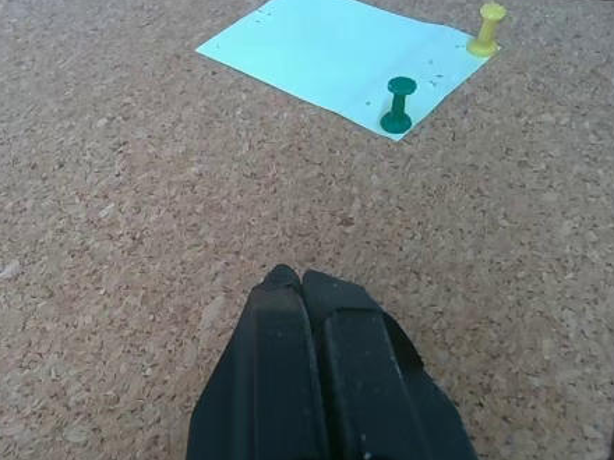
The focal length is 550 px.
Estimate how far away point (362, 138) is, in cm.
13.3
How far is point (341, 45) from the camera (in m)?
0.160
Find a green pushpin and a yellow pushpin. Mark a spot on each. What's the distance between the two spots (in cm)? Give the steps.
Green pushpin: pixel (399, 106), depth ≈ 13.0 cm
Yellow pushpin: pixel (487, 28), depth ≈ 14.3 cm
Difference across the image ≈ 3.7 cm
Depth difference = 14.3 - 13.0 = 1.3 cm
Total distance = sqrt(difference across the image^2 + depth difference^2) = sqrt(3.7^2 + 1.3^2) = 3.9 cm
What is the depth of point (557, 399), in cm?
8.7
